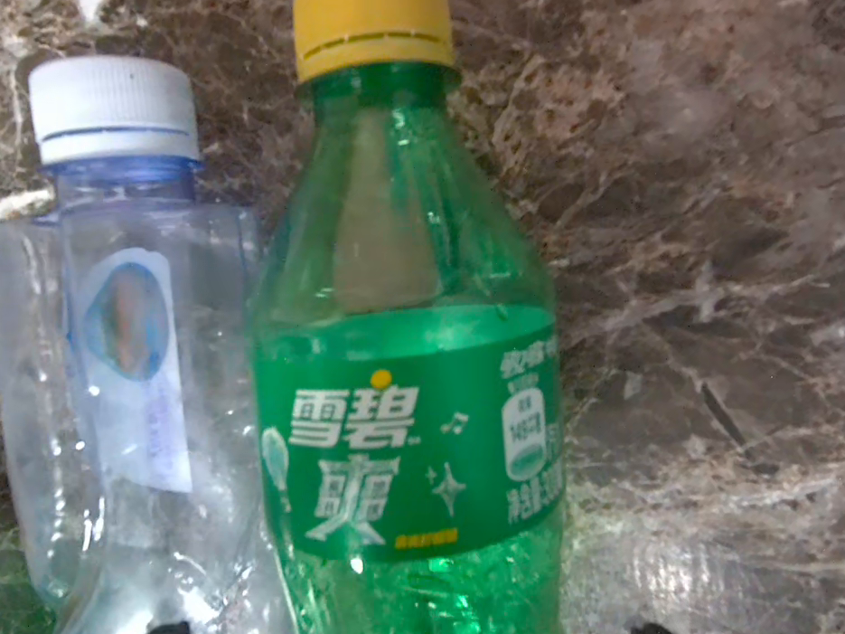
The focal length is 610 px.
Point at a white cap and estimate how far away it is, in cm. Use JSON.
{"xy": [112, 105], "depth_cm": 12.0}
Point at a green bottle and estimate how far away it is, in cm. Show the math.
Pixel: (407, 294)
Edges: (259, 409), (557, 387)
Span in the image = √((557 - 259)² + (409 - 387)²) = 299 px
True span ≈ 5.2 cm
Depth = focal length × true span / span in the image = 610 × 5.2 / 299 = 10.6 cm
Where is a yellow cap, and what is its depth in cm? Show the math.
Pixel: (370, 7)
Edges: (294, 24), (449, 8)
Span in the image = √((449 - 294)² + (24 - 8)²) = 156 px
True span ≈ 2.8 cm
Depth = focal length × true span / span in the image = 610 × 2.8 / 156 = 10.9 cm
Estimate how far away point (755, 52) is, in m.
0.138
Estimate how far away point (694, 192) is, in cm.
14.3
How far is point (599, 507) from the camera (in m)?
0.154
